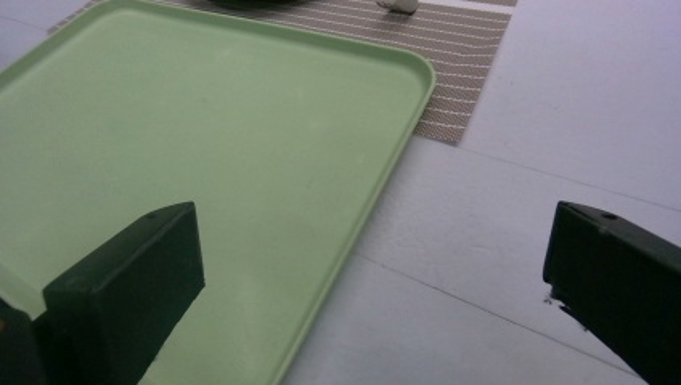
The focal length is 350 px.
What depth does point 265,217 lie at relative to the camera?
0.212 metres

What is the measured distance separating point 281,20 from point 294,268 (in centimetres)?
24.9

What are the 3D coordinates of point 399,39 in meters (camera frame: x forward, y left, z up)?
(0.290, -0.049, 0.127)

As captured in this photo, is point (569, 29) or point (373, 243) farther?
point (569, 29)

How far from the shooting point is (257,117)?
0.850 ft

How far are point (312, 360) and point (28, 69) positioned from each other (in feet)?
1.273

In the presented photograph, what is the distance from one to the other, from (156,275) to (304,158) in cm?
16.7

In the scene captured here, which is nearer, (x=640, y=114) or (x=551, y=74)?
(x=640, y=114)

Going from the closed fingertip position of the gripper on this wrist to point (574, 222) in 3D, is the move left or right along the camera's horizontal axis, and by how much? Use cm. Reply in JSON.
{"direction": "right", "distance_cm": 4.7}

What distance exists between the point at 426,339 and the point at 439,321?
0.035ft

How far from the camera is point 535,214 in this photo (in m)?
0.193

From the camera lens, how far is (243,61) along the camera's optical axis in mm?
299

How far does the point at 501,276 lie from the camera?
178mm

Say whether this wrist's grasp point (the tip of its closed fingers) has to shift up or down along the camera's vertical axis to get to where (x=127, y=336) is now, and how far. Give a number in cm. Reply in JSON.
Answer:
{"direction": "down", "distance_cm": 1.9}

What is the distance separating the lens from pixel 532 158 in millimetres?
213

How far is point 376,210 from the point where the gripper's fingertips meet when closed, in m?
0.096

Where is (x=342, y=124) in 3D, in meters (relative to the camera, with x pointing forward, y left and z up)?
(0.244, -0.002, 0.047)

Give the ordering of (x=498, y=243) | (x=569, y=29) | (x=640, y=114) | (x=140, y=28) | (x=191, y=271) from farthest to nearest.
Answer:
(x=140, y=28) > (x=569, y=29) > (x=640, y=114) > (x=498, y=243) > (x=191, y=271)

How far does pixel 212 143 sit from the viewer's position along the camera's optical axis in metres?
0.252

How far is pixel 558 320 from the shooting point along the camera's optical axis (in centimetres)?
16.4

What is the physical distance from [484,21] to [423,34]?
0.169 ft

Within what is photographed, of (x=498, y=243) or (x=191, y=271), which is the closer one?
(x=191, y=271)

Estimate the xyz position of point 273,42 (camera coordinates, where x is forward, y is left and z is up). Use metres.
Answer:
(0.305, 0.058, 0.131)

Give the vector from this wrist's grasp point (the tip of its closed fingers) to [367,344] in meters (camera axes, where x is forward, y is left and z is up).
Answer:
(0.056, -0.004, -0.067)

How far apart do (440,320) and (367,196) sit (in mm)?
79

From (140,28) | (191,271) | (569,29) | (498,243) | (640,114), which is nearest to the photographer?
(191,271)

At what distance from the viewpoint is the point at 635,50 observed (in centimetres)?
24.8
